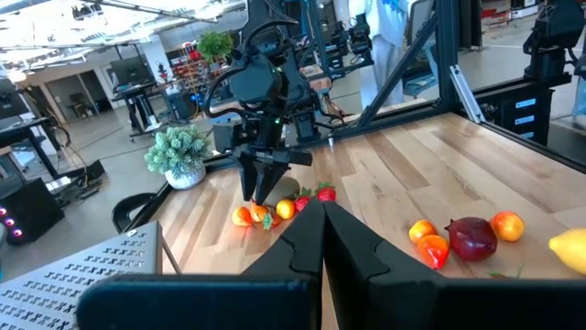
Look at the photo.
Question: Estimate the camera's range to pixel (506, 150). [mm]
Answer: Approximately 515 millimeters

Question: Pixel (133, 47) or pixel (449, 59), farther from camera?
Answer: Pixel (133, 47)

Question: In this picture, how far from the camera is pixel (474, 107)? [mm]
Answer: Approximately 663 millimeters

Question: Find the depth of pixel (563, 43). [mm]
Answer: Approximately 676 millimeters

